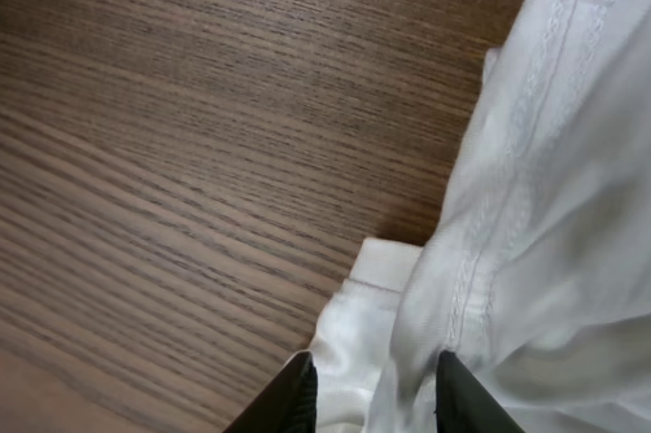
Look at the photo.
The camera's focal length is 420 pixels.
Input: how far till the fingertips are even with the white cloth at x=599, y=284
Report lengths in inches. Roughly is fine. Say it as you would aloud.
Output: One inch
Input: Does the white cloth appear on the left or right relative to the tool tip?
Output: Right
